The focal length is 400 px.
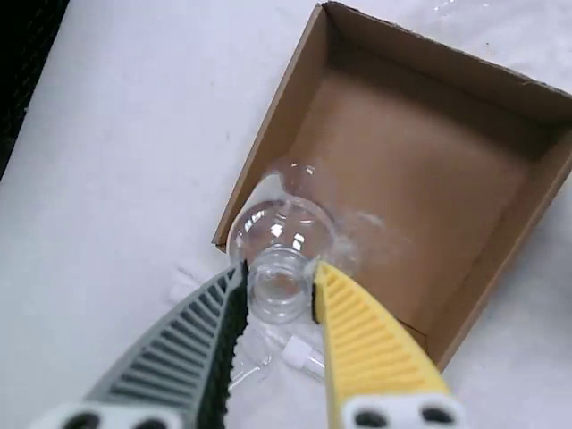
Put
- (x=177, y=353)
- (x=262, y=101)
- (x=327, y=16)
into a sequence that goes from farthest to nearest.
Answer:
(x=262, y=101)
(x=327, y=16)
(x=177, y=353)

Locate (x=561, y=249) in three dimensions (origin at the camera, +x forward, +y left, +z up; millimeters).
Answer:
(248, -169, -21)

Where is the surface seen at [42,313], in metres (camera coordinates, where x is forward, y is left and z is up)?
(0.354, 0.214, -0.085)

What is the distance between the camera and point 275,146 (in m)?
0.26

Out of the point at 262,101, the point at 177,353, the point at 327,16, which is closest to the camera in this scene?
the point at 177,353

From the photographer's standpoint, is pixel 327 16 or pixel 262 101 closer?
pixel 327 16

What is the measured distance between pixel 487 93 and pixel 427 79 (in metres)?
0.04

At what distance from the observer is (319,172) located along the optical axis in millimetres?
280

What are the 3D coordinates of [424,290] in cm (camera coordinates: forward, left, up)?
(26.2, -8.9, -4.8)

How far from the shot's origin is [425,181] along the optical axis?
261 mm

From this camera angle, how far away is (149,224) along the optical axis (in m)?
0.32

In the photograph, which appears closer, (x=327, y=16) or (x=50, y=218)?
(x=327, y=16)

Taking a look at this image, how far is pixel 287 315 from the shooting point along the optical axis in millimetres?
130

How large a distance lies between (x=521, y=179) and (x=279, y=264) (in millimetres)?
187

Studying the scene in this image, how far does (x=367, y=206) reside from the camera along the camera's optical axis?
271 mm

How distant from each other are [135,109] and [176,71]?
0.05m

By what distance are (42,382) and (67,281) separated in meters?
0.10

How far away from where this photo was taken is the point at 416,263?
26.3 cm

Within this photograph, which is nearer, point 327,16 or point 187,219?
point 327,16

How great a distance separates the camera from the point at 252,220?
158 millimetres

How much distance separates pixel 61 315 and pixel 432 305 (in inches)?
11.90

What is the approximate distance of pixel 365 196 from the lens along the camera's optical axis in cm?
27.1

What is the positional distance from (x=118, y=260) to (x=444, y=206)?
254mm
